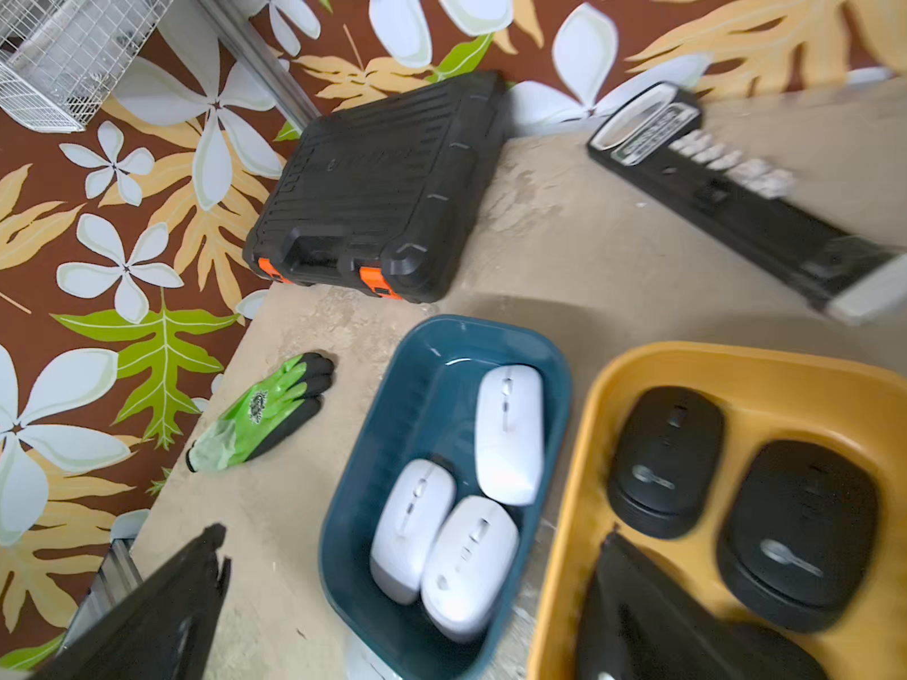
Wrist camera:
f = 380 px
Input: Would you say the yellow box at pixel [745, 375] is left or right of the gripper?
Output: Right.
Input: What is the lateral distance, with direction, from the gripper tips to the blue storage box at pixel [406, 383]?
Output: 1 millimetre to the right.
Input: How far to go forward till I'm level with the yellow box at pixel [745, 375]?
Output: 143 millimetres.
Input: Along the approach vector, what's the offset from the TCP to the blue storage box at pixel [406, 383]?
Output: 260 millimetres.
